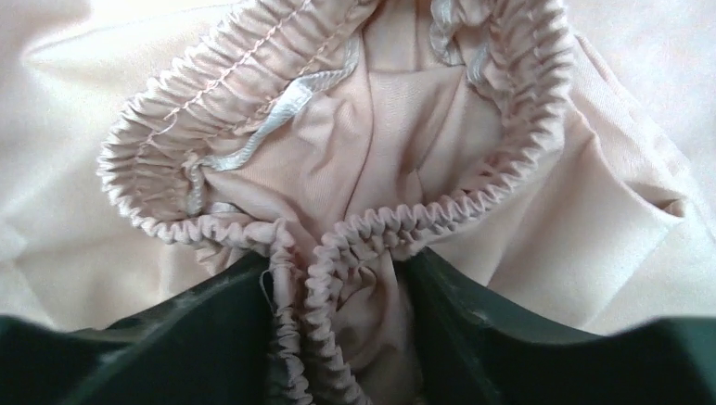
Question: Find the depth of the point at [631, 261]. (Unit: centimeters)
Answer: Around 12.5 cm.

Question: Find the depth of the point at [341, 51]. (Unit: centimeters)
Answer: Around 12.6 cm.

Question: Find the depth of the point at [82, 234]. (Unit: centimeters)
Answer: Around 13.7 cm.

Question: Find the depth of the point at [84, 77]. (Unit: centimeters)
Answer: Around 13.0 cm.

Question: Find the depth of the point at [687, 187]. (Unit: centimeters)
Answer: Around 14.0 cm.

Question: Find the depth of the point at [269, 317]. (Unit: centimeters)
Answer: Around 11.7 cm.

